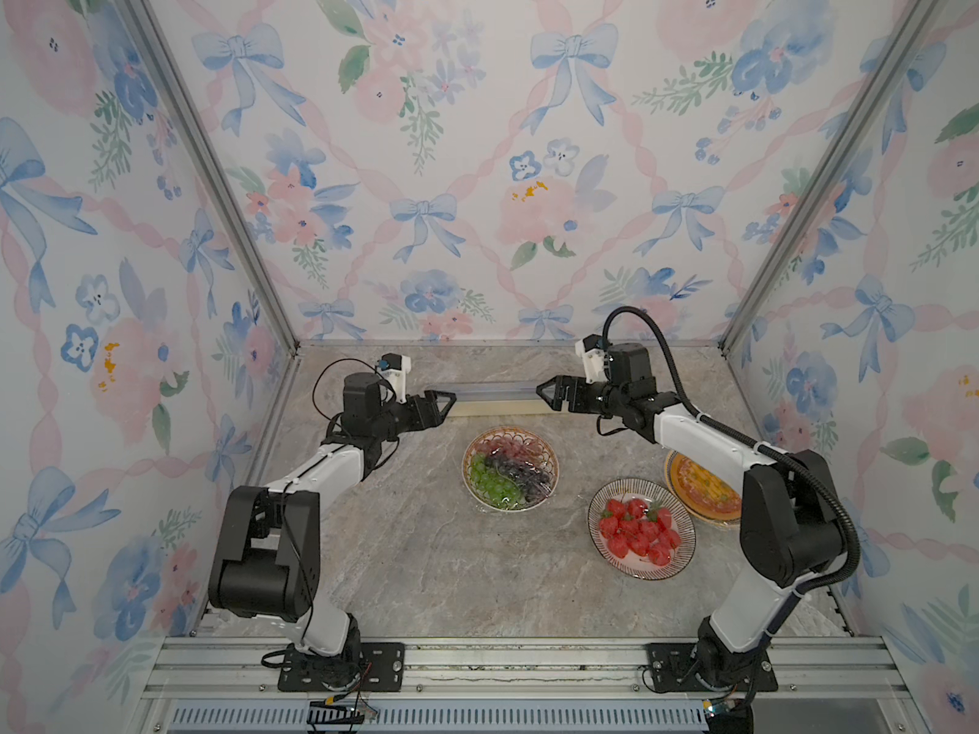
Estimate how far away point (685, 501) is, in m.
0.924
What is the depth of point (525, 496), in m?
0.915
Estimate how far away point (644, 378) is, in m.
0.737
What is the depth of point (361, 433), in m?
0.738
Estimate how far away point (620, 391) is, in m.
0.780
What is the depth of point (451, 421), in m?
1.080
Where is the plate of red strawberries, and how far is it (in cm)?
(642, 529), 87.1 cm
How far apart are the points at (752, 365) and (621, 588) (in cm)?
70.5
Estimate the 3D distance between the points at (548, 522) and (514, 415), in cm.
27.6
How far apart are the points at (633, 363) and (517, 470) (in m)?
0.341
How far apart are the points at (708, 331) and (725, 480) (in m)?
0.803
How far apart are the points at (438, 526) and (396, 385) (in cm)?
30.3
